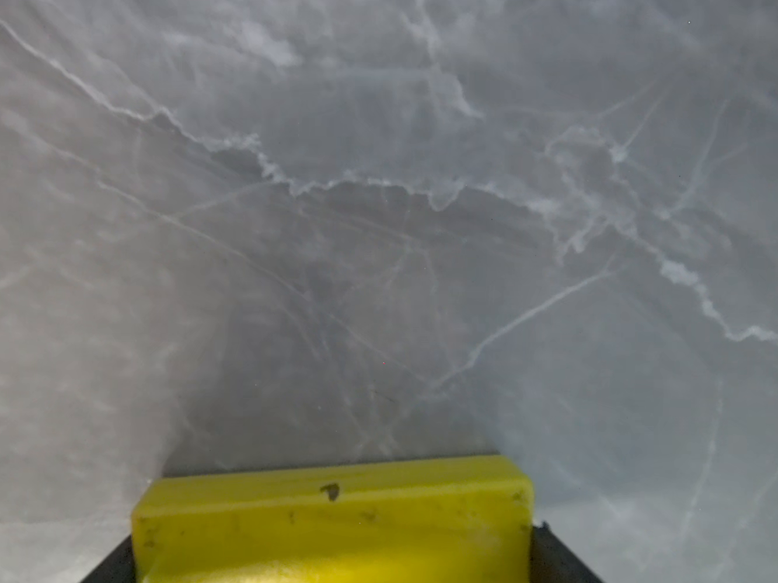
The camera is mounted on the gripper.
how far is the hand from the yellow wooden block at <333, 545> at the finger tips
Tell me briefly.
Looks like 0.5 inches.
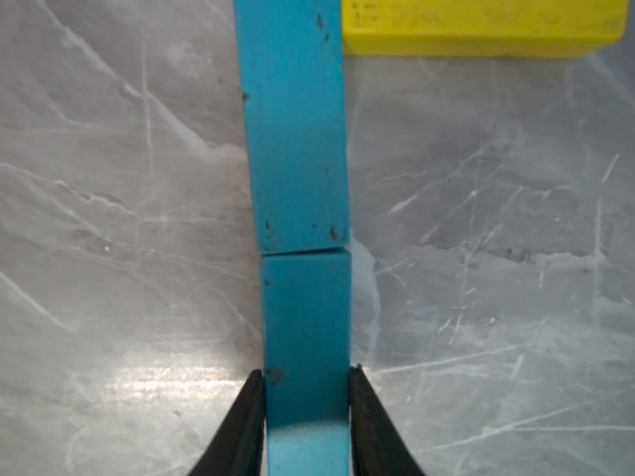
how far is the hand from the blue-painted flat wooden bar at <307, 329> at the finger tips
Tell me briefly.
Looks like 0.9 inches.
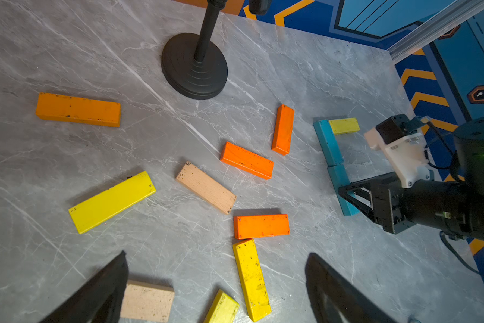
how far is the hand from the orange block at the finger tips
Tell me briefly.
Looks like 9.7 inches.
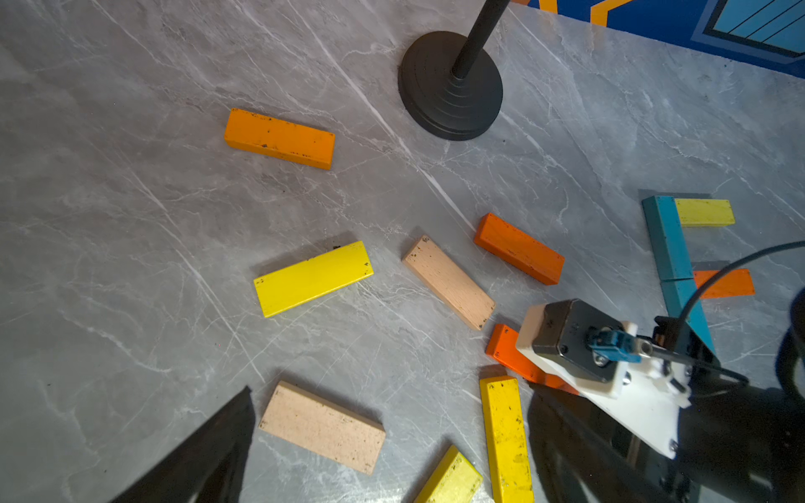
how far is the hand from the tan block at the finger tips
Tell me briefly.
Looks like 5.6 inches.
